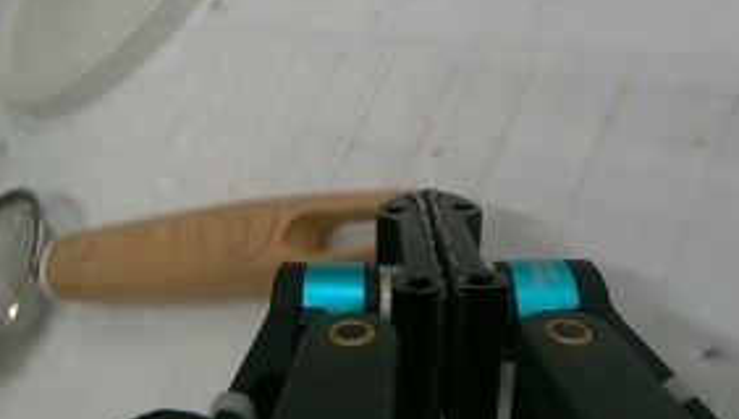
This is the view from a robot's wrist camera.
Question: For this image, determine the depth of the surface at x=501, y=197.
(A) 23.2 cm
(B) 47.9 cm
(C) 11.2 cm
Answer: (C) 11.2 cm

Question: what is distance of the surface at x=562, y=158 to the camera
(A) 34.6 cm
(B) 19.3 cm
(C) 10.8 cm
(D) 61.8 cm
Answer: (C) 10.8 cm

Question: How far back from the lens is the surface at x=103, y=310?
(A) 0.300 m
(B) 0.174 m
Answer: (B) 0.174 m

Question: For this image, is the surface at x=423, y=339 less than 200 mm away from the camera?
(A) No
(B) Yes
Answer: (B) Yes

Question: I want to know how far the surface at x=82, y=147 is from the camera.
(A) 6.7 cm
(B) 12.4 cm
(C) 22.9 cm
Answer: (C) 22.9 cm

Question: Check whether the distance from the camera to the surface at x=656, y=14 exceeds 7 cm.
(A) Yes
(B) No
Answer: (A) Yes

